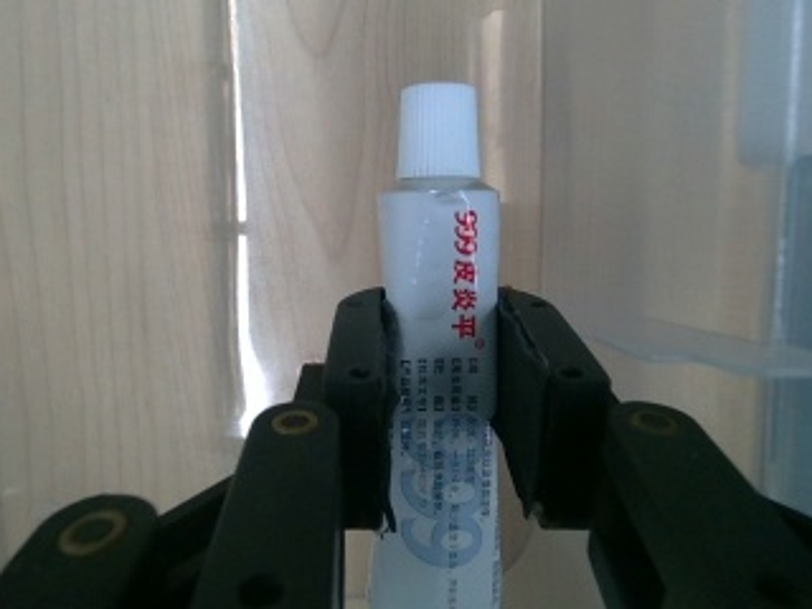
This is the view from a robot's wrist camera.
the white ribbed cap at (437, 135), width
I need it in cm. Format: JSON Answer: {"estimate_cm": 1.3}
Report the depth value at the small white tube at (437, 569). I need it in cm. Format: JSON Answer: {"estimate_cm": 9.3}
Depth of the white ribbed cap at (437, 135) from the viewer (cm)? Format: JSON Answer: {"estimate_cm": 9.3}
